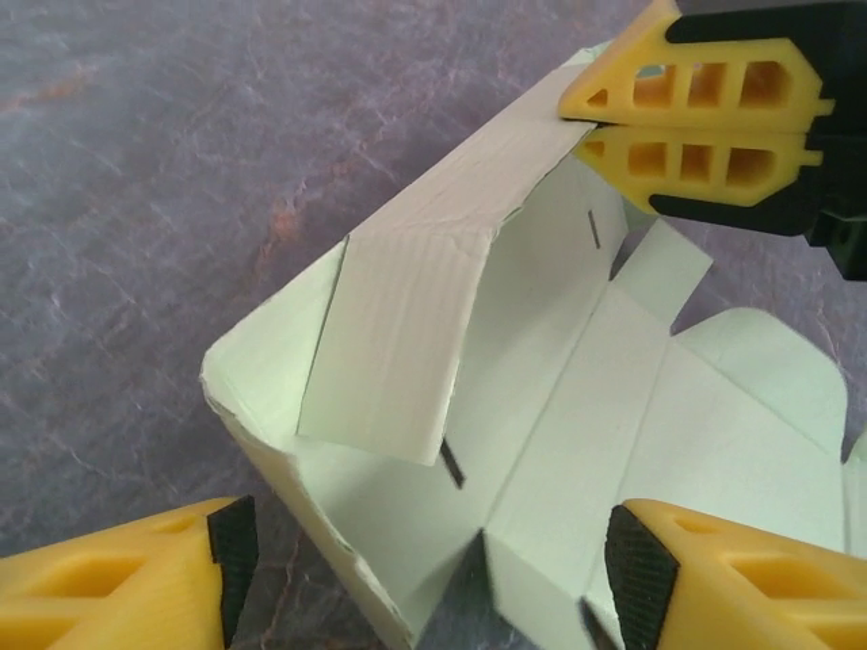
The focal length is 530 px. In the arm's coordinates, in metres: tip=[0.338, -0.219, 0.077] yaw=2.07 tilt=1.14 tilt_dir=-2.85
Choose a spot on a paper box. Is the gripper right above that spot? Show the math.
Paper box: pixel (408, 299)
Where the gripper would land: (340, 592)
Gap right in the image ≈ -0.010 m, ignoring height (the point only appears right of the landing spot because of the viewpoint)
Gap up in the image ≈ 0.041 m
Image right, in the arm's axes = (cos(yaw), sin(yaw)) = (cos(2.07), sin(2.07)) = (-0.479, 0.878)
Image up, in the arm's axes = (-sin(yaw), cos(yaw)) = (-0.878, -0.479)
Move = gap right × image right + gap up × image up = -0.010 × (-0.479, 0.878) + 0.041 × (-0.878, -0.479) = (-0.031, -0.028) m
Goal = tip + move = (0.338, -0.219) + (-0.031, -0.028) = (0.307, -0.247) m
Length of the move = √((-0.031)² + (-0.028)²) = 0.042 m
Lined up (within 0.02 m)? 0.042 ≥ 0.02, so no
